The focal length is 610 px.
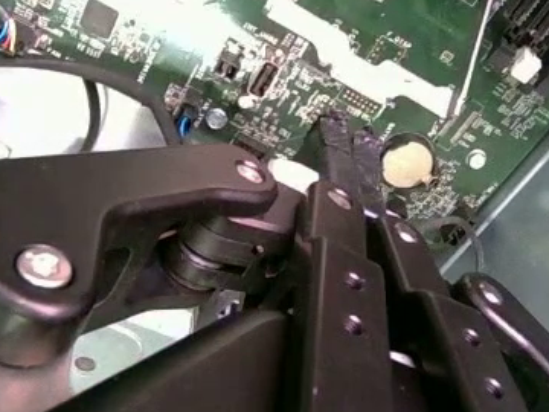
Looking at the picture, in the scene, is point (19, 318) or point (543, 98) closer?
point (19, 318)

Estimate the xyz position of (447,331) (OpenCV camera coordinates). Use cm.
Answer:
(2.6, 1.9, 9.2)

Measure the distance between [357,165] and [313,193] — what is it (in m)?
0.030

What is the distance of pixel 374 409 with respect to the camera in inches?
2.74

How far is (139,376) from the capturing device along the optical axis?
69 millimetres

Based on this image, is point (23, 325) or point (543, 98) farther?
point (543, 98)

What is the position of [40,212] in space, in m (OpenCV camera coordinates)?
(-0.030, 0.001, 0.079)

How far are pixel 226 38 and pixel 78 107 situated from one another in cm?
7.0

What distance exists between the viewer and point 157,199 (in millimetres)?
95

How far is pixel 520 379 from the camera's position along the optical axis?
10.5 cm

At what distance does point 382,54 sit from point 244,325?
0.152m

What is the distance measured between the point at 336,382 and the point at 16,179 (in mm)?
50

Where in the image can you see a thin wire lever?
[471, 64]

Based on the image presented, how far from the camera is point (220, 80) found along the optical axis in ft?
0.716

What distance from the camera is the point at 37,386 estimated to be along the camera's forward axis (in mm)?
70

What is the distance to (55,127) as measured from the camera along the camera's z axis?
0.803 ft

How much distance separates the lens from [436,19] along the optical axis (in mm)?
204

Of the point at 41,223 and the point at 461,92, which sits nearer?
the point at 41,223
